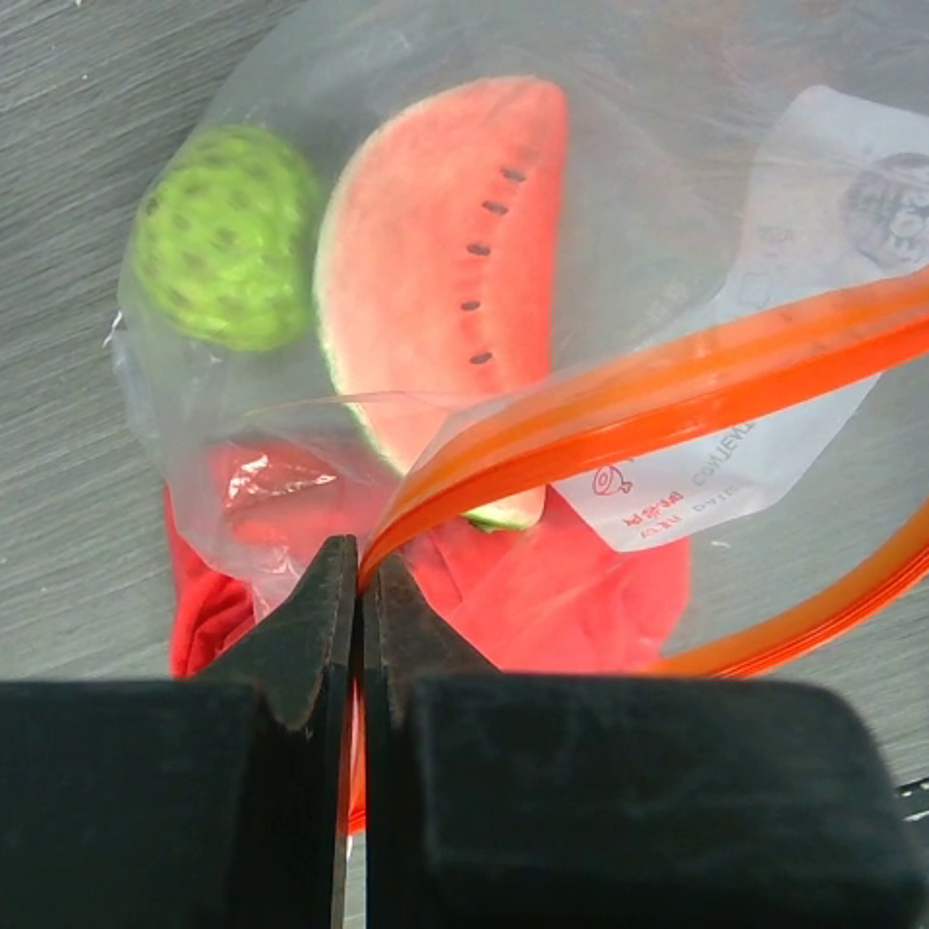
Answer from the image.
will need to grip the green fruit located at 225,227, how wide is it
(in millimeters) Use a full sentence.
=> The true width of the green fruit located at 225,227 is 62 mm.
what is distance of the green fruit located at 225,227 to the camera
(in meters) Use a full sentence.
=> The green fruit located at 225,227 appears at a camera distance of 0.251 m.
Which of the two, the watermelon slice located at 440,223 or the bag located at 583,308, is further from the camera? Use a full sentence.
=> From the camera's viewpoint, the farther of the watermelon slice located at 440,223 and the bag located at 583,308 is the bag.
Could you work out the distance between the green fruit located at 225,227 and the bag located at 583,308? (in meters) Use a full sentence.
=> The distance separating the green fruit located at 225,227 and the bag located at 583,308 is roughly 0.154 m.
